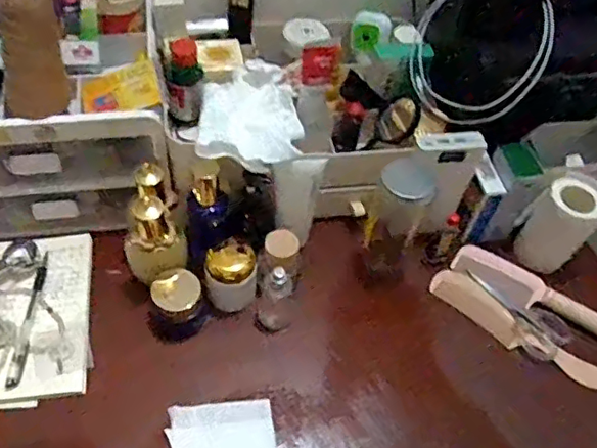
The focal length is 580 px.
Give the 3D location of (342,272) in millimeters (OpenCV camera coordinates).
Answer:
(51, 56, 676)

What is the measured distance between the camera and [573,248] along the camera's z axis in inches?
26.63

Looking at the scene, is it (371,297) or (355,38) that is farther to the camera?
(355,38)

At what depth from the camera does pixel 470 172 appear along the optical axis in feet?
2.252

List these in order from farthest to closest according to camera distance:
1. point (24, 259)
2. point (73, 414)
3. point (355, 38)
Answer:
1. point (355, 38)
2. point (24, 259)
3. point (73, 414)

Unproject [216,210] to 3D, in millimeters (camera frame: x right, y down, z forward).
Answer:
(-93, -16, 650)

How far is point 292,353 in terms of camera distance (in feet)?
2.101

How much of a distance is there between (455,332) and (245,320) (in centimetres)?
23.6

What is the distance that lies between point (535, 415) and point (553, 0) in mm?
427

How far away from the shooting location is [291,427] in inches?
23.16

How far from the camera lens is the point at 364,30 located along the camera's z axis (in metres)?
0.737

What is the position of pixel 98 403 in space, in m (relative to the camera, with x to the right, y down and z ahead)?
(-0.207, 0.186, 0.592)

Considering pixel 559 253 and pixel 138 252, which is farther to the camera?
pixel 559 253

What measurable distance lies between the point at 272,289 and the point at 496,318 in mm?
265

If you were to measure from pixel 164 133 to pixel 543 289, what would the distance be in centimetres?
46.7

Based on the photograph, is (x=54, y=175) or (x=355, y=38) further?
(x=355, y=38)

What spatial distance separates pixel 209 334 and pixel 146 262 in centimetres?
10.6

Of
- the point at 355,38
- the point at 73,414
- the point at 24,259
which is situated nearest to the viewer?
the point at 73,414

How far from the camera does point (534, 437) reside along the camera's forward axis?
598 millimetres

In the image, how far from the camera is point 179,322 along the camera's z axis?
2.093 ft

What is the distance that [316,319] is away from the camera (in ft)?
2.150

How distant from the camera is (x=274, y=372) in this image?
2.070ft

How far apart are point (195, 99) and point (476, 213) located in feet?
1.165
